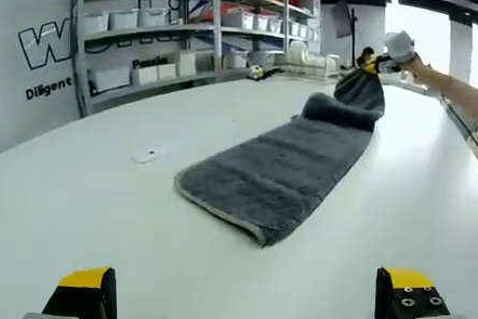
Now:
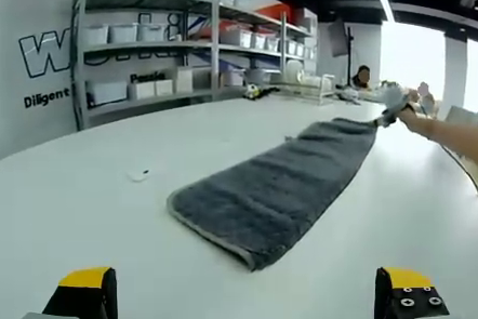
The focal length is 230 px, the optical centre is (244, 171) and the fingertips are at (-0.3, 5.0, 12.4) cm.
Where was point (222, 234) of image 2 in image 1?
[231, 210]
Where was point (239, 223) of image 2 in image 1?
[248, 199]
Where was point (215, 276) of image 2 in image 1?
[223, 253]
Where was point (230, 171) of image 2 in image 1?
[238, 148]
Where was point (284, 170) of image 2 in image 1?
[292, 147]
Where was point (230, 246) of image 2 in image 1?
[240, 221]
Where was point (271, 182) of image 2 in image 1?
[279, 158]
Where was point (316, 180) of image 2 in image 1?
[324, 156]
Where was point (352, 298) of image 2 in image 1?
[355, 285]
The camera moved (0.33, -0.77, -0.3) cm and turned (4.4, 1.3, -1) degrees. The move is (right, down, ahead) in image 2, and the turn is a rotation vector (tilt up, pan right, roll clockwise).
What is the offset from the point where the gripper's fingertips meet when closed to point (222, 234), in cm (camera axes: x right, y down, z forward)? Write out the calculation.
Match in image 1: (231, 210)
Lens distortion: small
With the camera's turn undone = (231, 210) rotated by (-4.4, -1.3, 1) degrees = (225, 228)
Disparity in y = 228 - 234 = -6 px, too small to triangulate
Depth by eye ≈ 23.3 cm
Right of the camera ≈ -2.4 cm
Down from the camera ≈ 6.5 cm
From the fingertips = (right, down, depth) - fingertips = (-2.4, 6.5, 23.3) - (-0.3, 5.0, 12.4) = (-2.1, 1.5, 10.9) cm
Between the fingers? no
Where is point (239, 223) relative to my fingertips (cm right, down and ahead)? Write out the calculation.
Match in image 1: (248, 199)
Lens distortion: small
With the camera's turn undone = (248, 199) rotated by (-4.4, -1.3, 1) degrees = (242, 217)
Disparity in y = 217 - 223 = -6 px, too small to triangulate
Depth by eye ≈ 25.0 cm
Right of the camera = (x - centre x) · depth / focal length = (239 - 244) · 25.0 / 230 = -0.5 cm
Down from the camera = (y - centre y) · depth / focal length = (223 - 171) · 25.0 / 230 = 5.7 cm
From the fingertips = (right, down, depth) - fingertips = (-0.5, 5.7, 25.0) - (-0.3, 5.0, 12.4) = (-0.2, 0.7, 12.6) cm
Between the fingers? no
